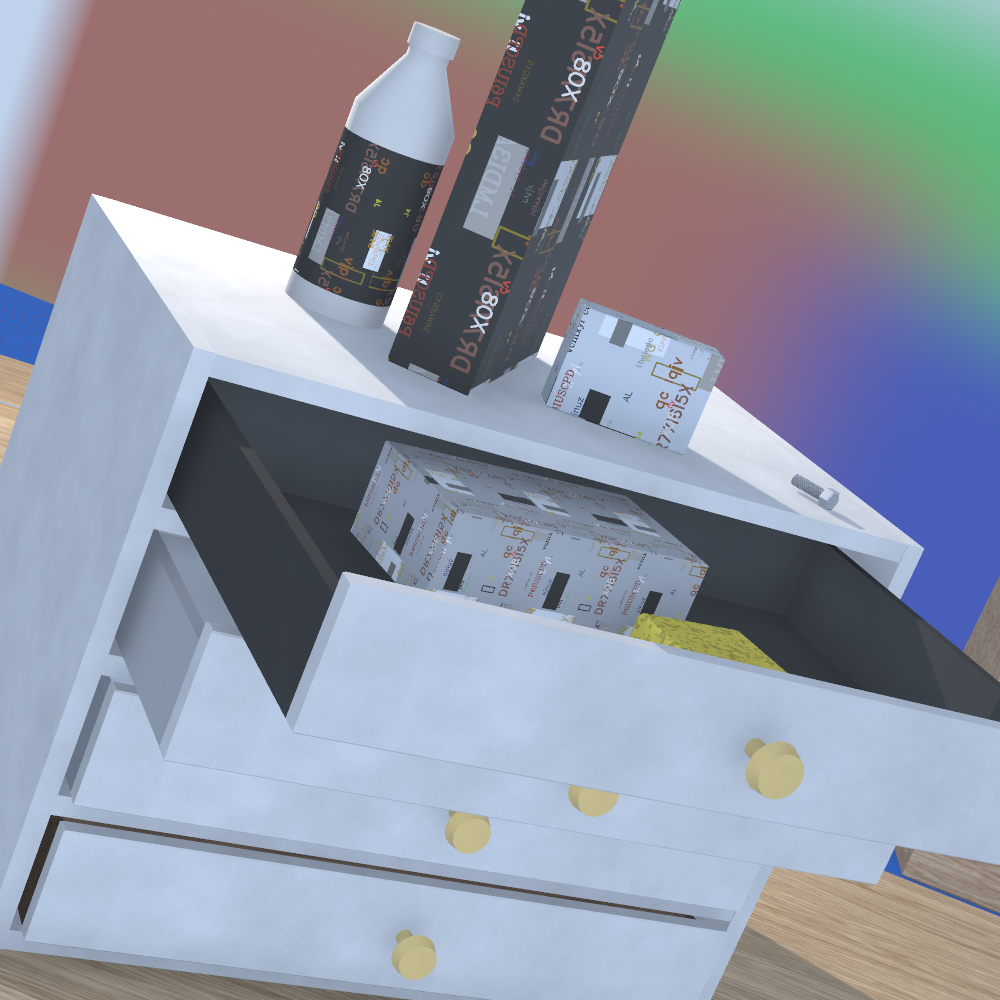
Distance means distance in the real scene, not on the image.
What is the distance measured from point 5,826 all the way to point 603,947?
1.276 feet

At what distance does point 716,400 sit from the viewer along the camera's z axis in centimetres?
146.4

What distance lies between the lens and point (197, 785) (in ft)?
3.690

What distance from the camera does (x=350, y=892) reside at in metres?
1.191

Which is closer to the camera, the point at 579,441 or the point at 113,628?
the point at 113,628

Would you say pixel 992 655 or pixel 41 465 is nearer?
pixel 41 465

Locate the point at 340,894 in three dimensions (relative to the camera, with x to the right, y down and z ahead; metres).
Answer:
(-0.095, 0.235, 1.189)

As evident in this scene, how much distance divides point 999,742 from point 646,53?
500mm

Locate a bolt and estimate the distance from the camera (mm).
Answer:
[817, 492], 1259 mm

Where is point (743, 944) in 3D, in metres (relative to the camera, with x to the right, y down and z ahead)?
(0.185, 0.338, 1.516)

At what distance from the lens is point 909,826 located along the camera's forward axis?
1004 mm

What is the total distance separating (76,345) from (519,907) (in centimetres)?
44.6

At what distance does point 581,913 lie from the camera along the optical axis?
4.135 ft

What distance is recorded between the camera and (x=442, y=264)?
115.8cm

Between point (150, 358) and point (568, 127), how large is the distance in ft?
0.880

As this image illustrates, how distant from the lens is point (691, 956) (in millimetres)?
1308

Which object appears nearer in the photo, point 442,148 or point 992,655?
point 442,148

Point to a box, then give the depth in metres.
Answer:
(522, 541), 1.069 metres

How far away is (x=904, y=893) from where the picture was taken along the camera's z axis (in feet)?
5.696
